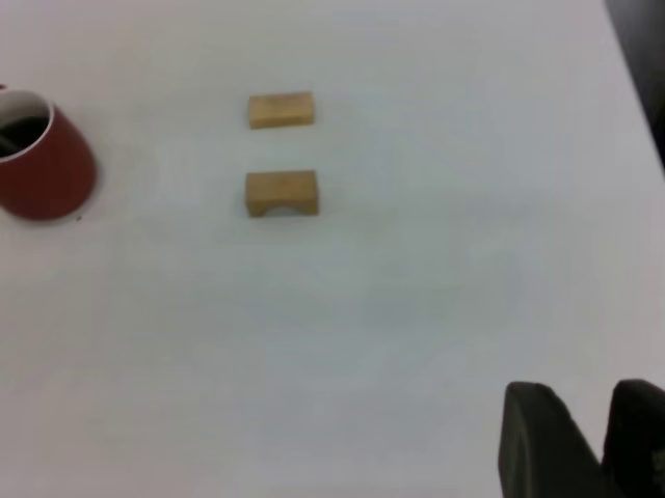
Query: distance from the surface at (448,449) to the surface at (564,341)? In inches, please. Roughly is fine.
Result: 5 inches
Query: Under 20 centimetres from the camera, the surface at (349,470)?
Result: no
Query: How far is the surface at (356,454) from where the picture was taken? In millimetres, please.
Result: 456 millimetres
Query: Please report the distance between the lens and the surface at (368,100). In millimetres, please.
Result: 632 millimetres
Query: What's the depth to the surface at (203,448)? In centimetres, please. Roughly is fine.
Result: 46 centimetres
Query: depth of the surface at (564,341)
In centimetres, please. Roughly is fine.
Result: 49 centimetres
